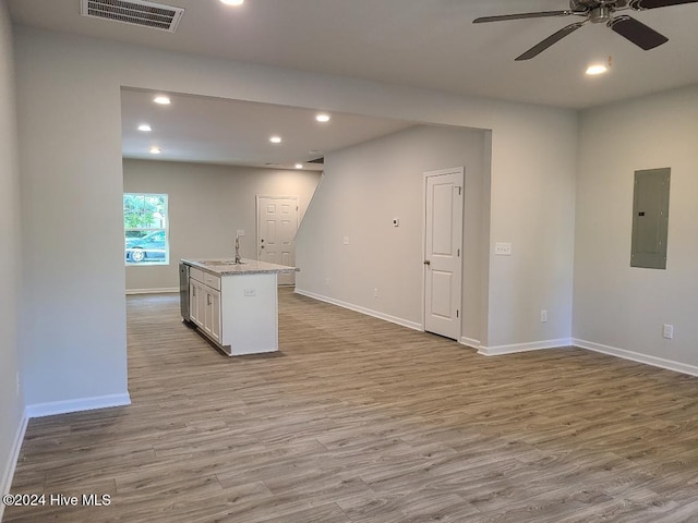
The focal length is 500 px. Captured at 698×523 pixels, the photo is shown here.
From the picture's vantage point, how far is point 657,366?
493 centimetres

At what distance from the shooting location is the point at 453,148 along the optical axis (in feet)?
19.5

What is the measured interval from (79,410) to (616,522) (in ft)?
11.2

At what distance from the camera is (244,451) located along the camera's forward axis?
299 centimetres

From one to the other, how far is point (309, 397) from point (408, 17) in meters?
2.83

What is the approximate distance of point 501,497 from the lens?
2492mm

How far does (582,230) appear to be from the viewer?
5664 millimetres

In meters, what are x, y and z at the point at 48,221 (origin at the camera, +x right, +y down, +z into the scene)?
(-2.06, -0.27, 3.45)

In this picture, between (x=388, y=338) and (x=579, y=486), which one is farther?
(x=388, y=338)

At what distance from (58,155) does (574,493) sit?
3.78 m

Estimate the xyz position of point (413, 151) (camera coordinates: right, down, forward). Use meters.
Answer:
(0.86, -1.45, 6.66)

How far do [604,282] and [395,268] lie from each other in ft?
8.90

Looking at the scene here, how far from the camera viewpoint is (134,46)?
12.1ft

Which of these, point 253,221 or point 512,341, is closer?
point 512,341

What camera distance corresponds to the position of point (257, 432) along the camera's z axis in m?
3.29

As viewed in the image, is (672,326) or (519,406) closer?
(519,406)

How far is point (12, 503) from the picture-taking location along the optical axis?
2398mm

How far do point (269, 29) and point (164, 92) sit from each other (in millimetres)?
1007

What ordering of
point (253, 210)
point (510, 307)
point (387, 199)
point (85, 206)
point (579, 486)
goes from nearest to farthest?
point (579, 486), point (85, 206), point (510, 307), point (387, 199), point (253, 210)

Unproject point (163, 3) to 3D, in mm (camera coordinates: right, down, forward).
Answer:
(-1125, -1561, 3041)

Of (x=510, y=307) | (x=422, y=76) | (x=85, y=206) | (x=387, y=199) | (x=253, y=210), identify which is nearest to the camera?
(x=85, y=206)

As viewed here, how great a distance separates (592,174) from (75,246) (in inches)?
201

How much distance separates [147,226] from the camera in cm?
1023
